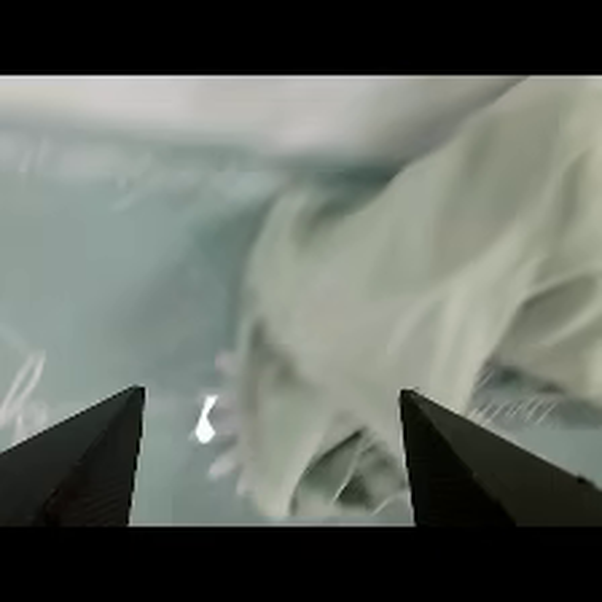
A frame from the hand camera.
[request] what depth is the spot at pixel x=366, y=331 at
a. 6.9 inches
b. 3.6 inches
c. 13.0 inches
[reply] c
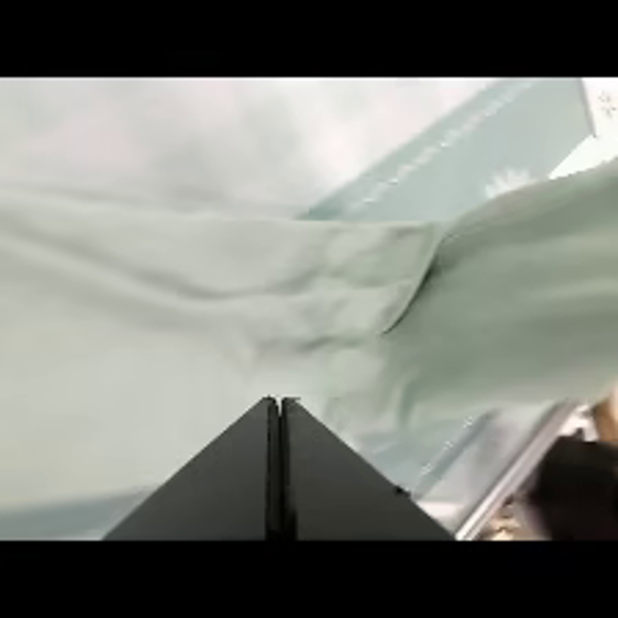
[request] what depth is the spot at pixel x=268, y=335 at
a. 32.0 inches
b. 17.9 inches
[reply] b
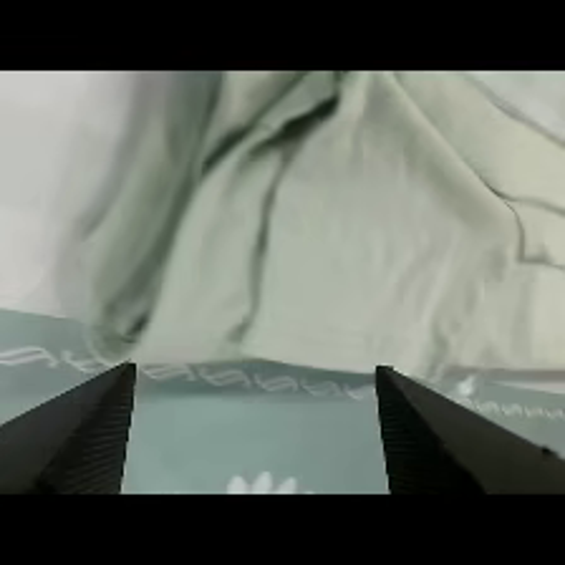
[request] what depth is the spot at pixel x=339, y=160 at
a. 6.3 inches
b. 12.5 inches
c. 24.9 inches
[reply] b
